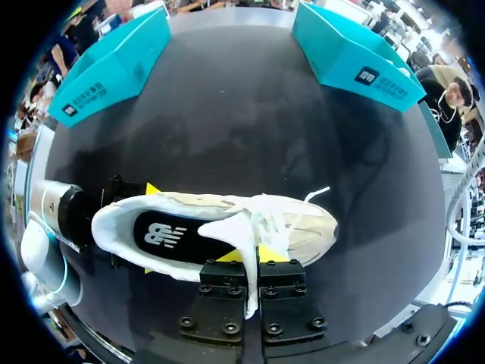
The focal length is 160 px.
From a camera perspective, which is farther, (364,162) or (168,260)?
(364,162)

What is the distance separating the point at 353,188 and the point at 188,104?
1.113 ft

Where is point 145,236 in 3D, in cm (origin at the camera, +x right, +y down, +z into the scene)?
(-14.2, 6.6, 16.7)

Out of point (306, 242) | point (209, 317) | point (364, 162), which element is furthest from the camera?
point (364, 162)

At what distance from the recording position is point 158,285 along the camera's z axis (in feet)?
0.629

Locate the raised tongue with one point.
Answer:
(240, 227)

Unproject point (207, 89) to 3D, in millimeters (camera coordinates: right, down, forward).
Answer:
(-90, -188, 260)

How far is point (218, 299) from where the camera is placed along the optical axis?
6.1 cm

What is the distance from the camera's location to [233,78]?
0.884 ft

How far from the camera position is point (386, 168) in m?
0.265

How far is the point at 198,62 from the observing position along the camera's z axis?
0.275 m

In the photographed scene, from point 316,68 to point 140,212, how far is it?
0.443 metres

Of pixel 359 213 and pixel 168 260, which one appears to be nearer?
pixel 168 260

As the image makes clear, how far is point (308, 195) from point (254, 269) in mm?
178

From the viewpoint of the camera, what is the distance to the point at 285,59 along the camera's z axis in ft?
0.968

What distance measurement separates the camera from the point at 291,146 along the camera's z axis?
251 mm

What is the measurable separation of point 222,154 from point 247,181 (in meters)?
0.056

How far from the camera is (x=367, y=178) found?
25.4 cm
